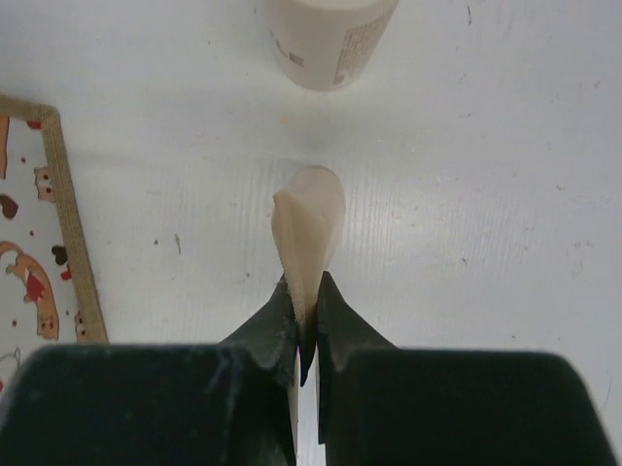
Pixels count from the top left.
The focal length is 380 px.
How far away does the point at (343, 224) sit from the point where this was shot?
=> approximately 27.8 centimeters
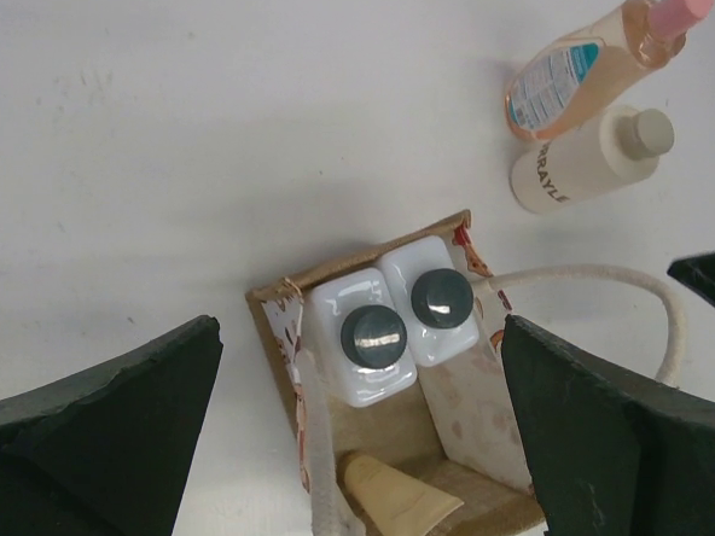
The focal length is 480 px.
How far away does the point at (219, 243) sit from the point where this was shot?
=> approximately 41.0 centimeters
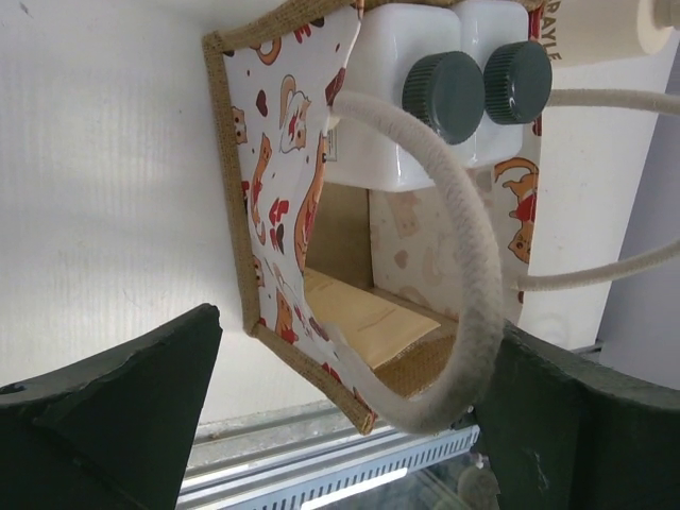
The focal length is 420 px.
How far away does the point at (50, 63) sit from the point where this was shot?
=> approximately 22.8 centimeters
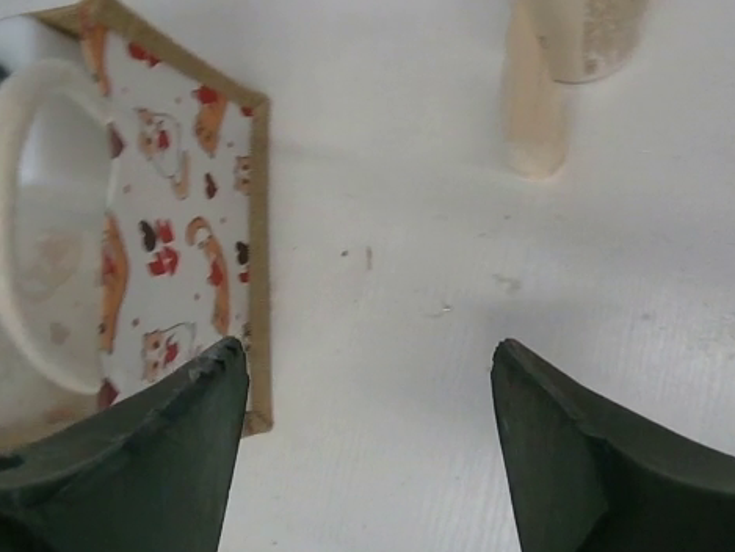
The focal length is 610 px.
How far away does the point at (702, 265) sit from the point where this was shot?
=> approximately 31.5 centimeters
